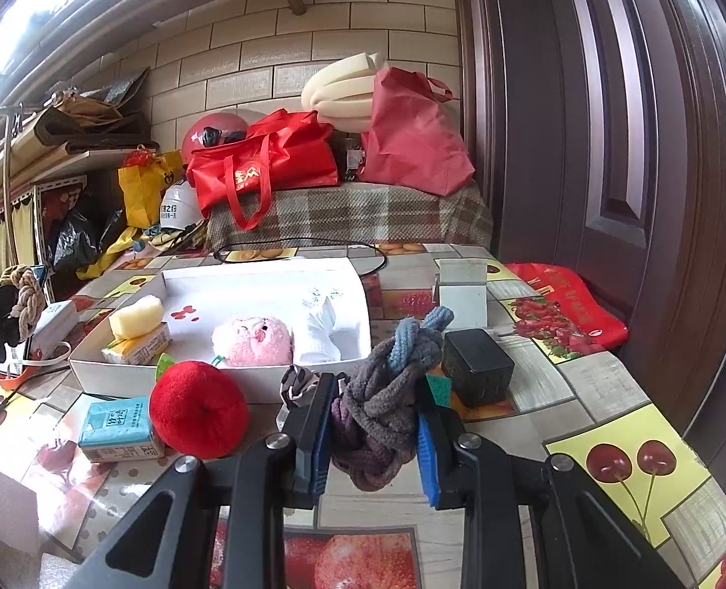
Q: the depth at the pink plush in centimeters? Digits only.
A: 24.5
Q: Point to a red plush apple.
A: (x=200, y=409)
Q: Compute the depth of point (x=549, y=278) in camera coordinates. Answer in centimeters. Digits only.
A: 63.6
